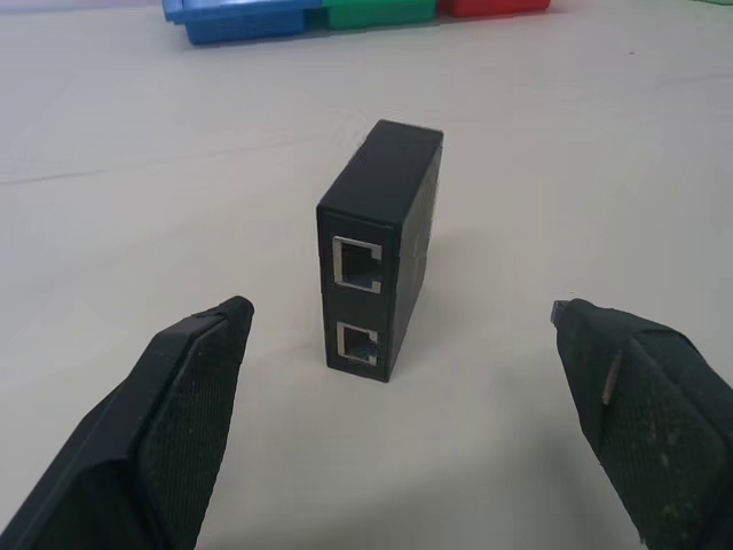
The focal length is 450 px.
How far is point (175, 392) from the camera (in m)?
0.065
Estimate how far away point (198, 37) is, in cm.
39.2
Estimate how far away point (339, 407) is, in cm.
13.0
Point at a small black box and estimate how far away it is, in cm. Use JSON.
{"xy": [375, 212], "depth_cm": 10.4}
